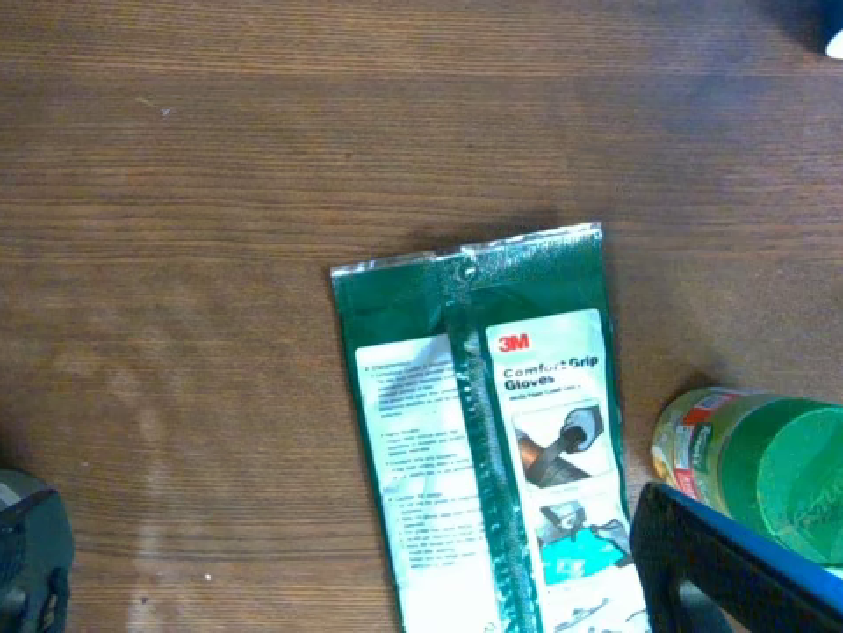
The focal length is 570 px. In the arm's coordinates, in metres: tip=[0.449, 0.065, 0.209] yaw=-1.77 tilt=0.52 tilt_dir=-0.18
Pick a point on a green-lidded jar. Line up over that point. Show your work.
Green-lidded jar: at (796, 463)
Going straight down, the gripper lands at: (355, 406)
Gap right in the image ≈ 0.178 m
Gap up in the image ≈ -0.014 m
Image right, in the arm's axes = (cos(yaw), sin(yaw)) = (cos(-1.77), sin(-1.77)) = (-0.198, -0.980)
Image up, in the arm's axes = (-sin(yaw), cos(yaw)) = (0.980, -0.198)
Move = gap right × image right + gap up × image up = 0.178 × (-0.198, -0.980) + (-0.014) × (0.980, -0.198) = (-0.049, -0.172) m
Goal = tip + move = (0.449, 0.065) + (-0.049, -0.172) = (0.400, -0.107) m
Distance to move = √((-0.049)² + (-0.172)²) = 0.179 m
Lined up before moving (within 0.02 m)? 0.179 ≥ 0.02, so no
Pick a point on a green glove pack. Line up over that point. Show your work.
Green glove pack: at (476, 322)
Going straight down, the gripper lands at: (355, 406)
Gap right in the image ≈ 0.063 m
Gap up in the image ≈ 0.045 m
Image right, in the arm's axes = (cos(yaw), sin(yaw)) = (cos(-1.77), sin(-1.77)) = (-0.198, -0.980)
Image up, in the arm's axes = (-sin(yaw), cos(yaw)) = (0.980, -0.198)
Move = gap right × image right + gap up × image up = 0.063 × (-0.198, -0.980) + 0.045 × (0.980, -0.198) = (0.032, -0.071) m
Goal = tip + move = (0.449, 0.065) + (0.032, -0.071) = (0.481, -0.006) m
Distance to move = √(0.032² + (-0.071)²) = 0.078 m
Lined up before moving (within 0.02 m)? 0.078 ≥ 0.02, so no
